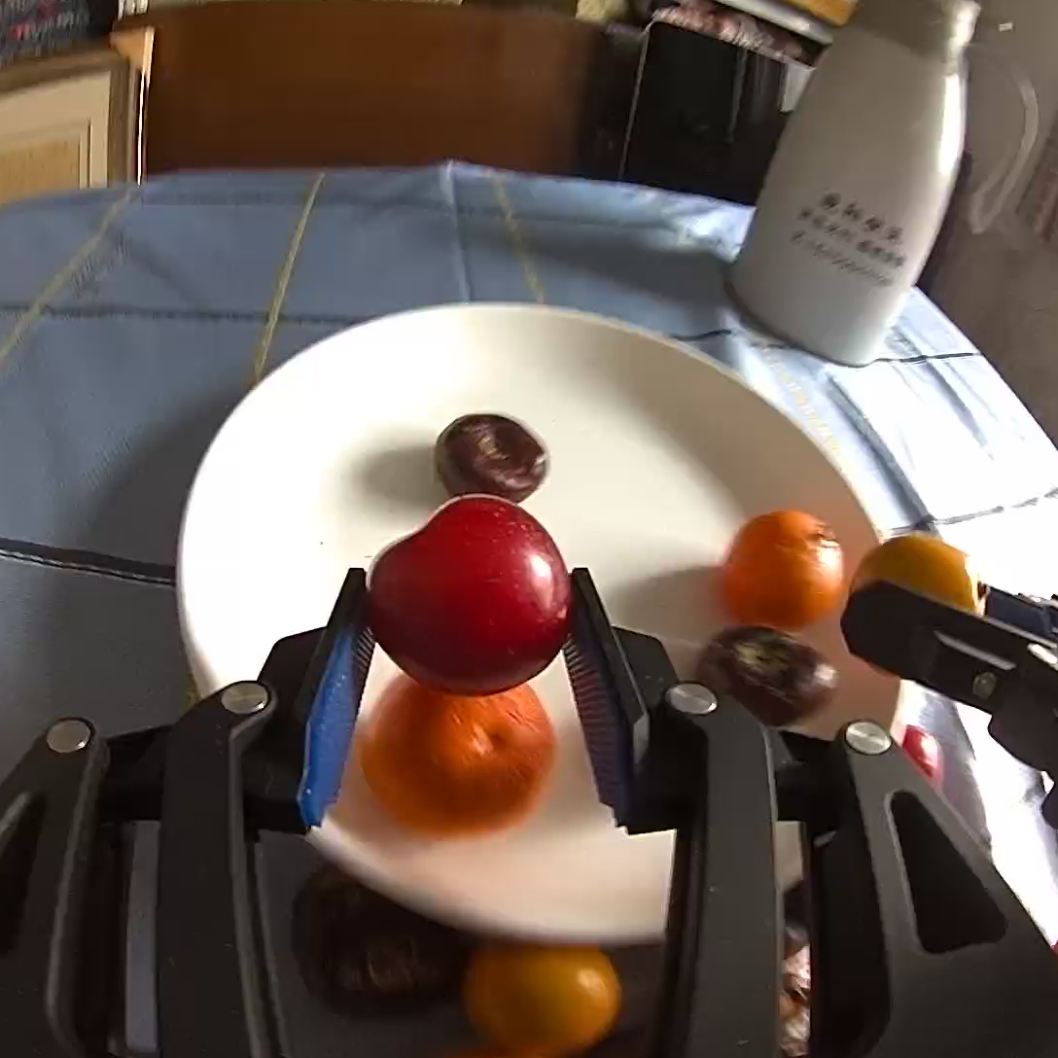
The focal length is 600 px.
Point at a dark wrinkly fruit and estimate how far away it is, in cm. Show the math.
Location: (490, 458)
Opposite edges: (433, 451), (548, 463)
Apparent size = √((548 - 433)² + (463 - 451)²) = 116 px
Actual size ≈ 4.3 cm
Depth = focal length × actual size / apparent size = 600 × 4.3 / 116 = 22.2 cm
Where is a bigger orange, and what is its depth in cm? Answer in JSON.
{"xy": [456, 756], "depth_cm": 11.7}
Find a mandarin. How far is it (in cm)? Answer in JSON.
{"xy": [785, 566], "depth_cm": 17.7}
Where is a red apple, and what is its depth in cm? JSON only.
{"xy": [469, 592], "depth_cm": 9.7}
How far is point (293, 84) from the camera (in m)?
0.872
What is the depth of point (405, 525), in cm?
21.4
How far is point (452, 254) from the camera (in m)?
0.393
